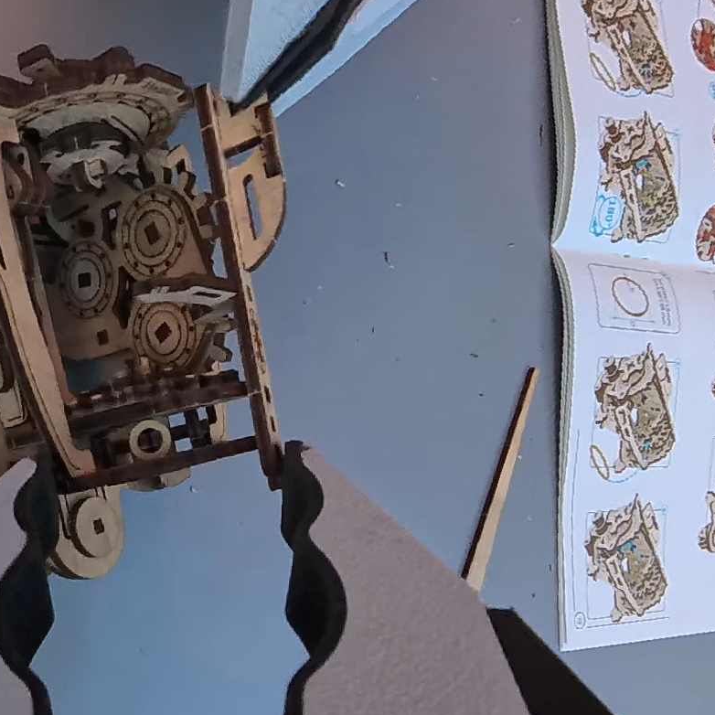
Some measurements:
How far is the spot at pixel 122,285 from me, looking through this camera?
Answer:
Roughly 15.3 centimetres from the viewpoint.
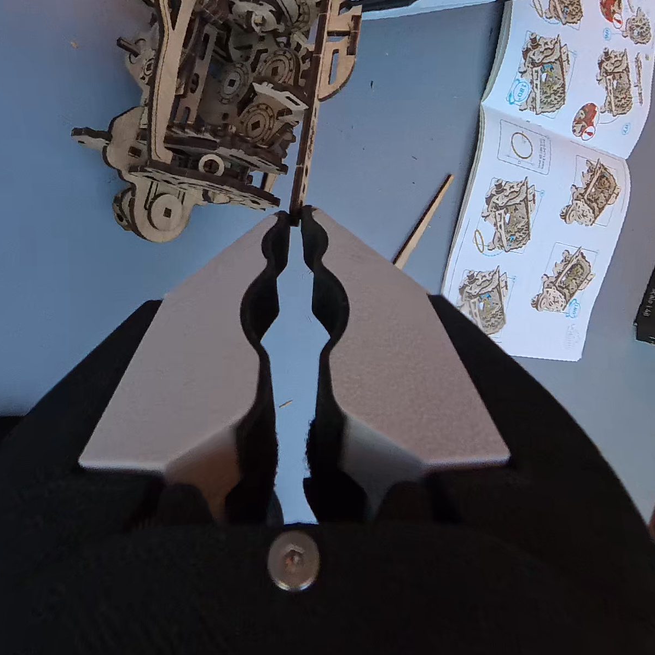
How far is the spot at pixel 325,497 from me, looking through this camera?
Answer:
Roughly 27.7 centimetres from the viewpoint.
